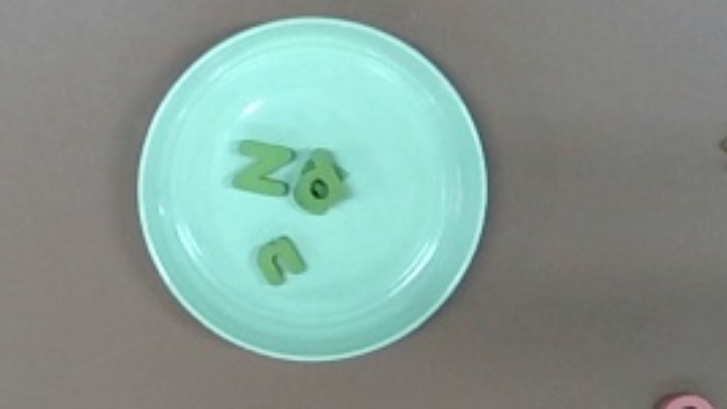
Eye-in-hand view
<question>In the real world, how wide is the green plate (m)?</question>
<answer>0.201</answer>
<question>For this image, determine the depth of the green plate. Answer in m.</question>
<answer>0.611</answer>
